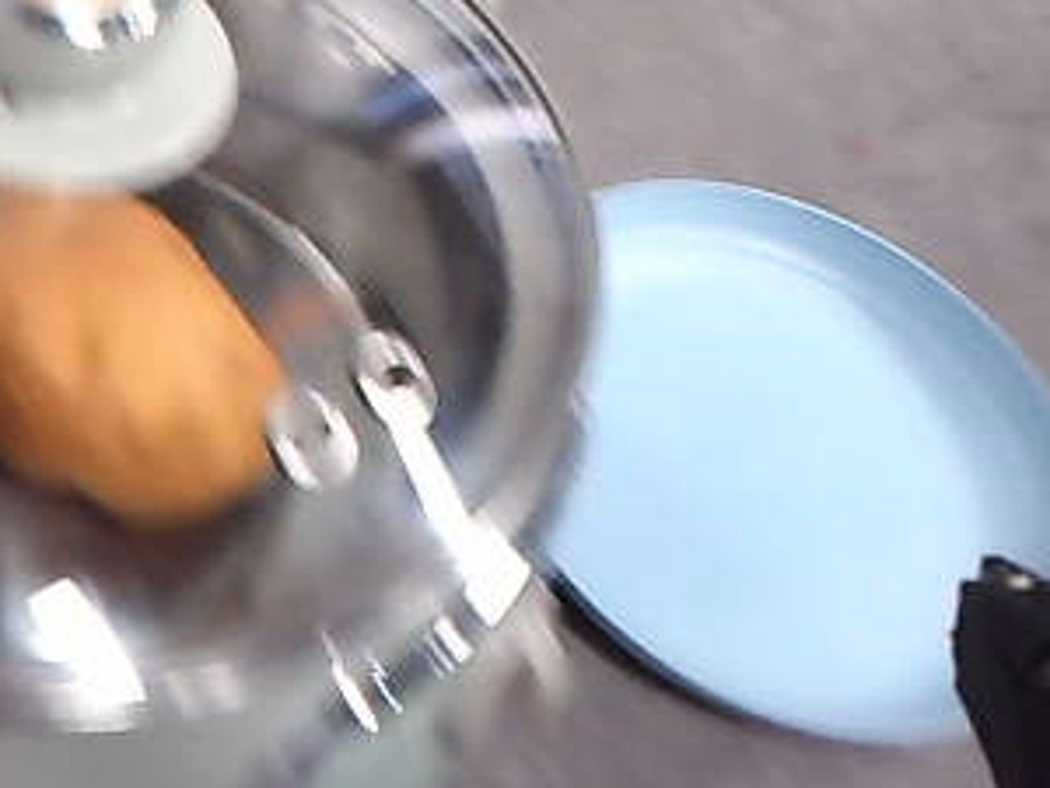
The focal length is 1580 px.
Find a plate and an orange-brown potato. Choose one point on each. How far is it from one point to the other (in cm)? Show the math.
Plate: at (820, 436), depth ≈ 51.7 cm
Orange-brown potato: at (82, 337), depth ≈ 35.1 cm
Gap across the image ≈ 20.7 cm
Depth gap = 51.7 - 35.1 = 16.6 cm
Distance = sqrt(gap across the image^2 + depth gap^2) = sqrt(20.7^2 + 16.6^2) = 26.5 cm
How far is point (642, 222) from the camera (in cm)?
55.0
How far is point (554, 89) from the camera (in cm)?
60.4
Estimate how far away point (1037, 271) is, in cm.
60.4
